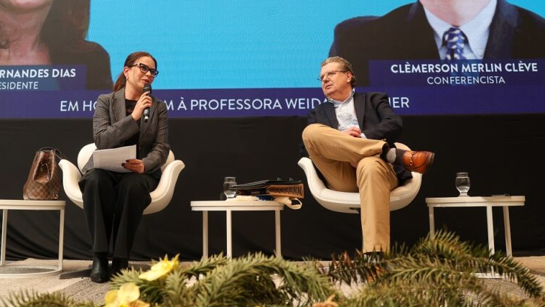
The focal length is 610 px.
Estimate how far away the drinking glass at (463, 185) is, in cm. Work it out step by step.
Opposite edges: (462, 171), (463, 196)
Physical size ≈ 14.3 cm
Size in the image = √((463 − 462)² + (196 − 171)²) = 25 px
Distance from the camera = focal length × physical size / size in the image = 610 × 14.3 / 25 = 348.9 cm
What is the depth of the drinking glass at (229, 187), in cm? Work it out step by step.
Opposite edges: (230, 176), (230, 198)
Physical size ≈ 12.9 cm
Size in the image = 198 − 176 = 22 px
Distance from the camera = focal length × physical size / size in the image = 610 × 12.9 / 22 = 357.7 cm
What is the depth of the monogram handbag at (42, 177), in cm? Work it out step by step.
Opposite edges: (42, 148), (42, 200)
Physical size ≈ 31.9 cm
Size in the image = 200 − 148 = 52 px
Distance from the camera = focal length × physical size / size in the image = 610 × 31.9 / 52 = 374.2 cm
